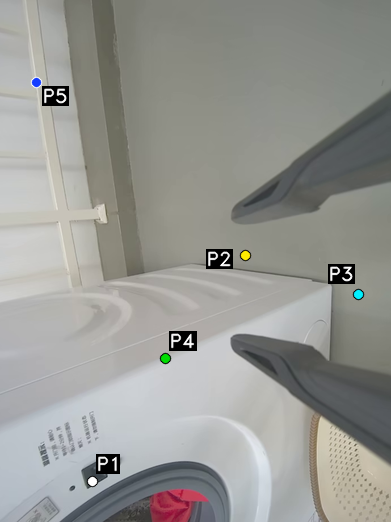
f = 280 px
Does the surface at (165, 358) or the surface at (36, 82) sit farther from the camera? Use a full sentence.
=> Out of the surface at (165, 358) and the surface at (36, 82), the one further from the camera is the surface at (36, 82).
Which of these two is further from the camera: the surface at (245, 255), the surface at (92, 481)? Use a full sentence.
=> Of the two, the surface at (245, 255) and the surface at (92, 481), the farther is the surface at (245, 255).
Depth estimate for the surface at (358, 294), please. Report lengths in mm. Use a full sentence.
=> From the viewpoint of this photo, the surface at (358, 294) is 452 millimeters away.
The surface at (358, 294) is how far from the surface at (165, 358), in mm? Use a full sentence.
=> The direct distance between the surface at (165, 358) and the surface at (358, 294) works out to 357 millimeters.
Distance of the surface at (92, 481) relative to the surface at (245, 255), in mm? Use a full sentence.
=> The 3D distance between the surface at (245, 255) and the surface at (92, 481) comes to 496 millimeters.
